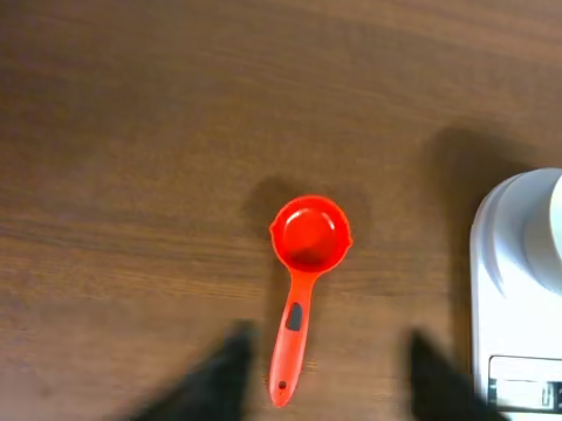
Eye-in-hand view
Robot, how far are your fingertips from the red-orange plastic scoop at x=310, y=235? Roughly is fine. 21 cm.
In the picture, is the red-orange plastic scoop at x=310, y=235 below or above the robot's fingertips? Above.
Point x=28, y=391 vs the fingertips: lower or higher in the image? Lower.
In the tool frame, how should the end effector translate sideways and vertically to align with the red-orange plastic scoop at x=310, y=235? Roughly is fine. Left 2 cm; down 8 cm.
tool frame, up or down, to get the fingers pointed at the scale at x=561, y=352 Down.
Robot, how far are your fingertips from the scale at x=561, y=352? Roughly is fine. 29 cm.
